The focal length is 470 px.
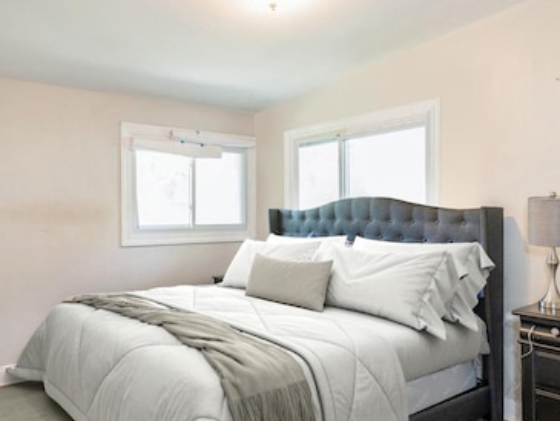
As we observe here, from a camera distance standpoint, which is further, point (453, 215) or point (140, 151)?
point (140, 151)

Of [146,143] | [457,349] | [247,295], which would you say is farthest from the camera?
[146,143]

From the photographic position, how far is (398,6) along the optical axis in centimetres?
278

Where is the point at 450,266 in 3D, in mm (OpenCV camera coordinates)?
(952, 317, 2729)

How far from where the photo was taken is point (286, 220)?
14.6ft

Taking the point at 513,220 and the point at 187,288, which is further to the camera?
the point at 187,288

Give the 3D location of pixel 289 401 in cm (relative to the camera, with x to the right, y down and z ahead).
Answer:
(3, 74, 181)

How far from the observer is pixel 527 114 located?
9.59ft

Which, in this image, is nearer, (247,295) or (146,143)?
(247,295)

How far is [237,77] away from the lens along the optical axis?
3885 millimetres

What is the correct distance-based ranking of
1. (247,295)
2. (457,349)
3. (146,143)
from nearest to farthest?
(457,349)
(247,295)
(146,143)

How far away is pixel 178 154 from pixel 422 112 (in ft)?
7.24

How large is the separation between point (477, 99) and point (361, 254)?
1259 mm

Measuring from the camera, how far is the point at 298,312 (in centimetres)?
280

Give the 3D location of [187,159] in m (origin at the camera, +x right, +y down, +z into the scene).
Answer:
(-0.92, -0.51, 4.60)

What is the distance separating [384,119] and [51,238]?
2836 millimetres

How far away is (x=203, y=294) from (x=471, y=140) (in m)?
2.09

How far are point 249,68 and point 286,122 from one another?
1.05 meters

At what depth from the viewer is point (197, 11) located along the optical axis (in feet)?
8.81

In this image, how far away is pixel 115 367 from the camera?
215 cm

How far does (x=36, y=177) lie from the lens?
363cm

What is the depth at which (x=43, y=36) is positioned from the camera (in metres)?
2.86

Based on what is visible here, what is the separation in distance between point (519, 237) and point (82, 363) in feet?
8.73
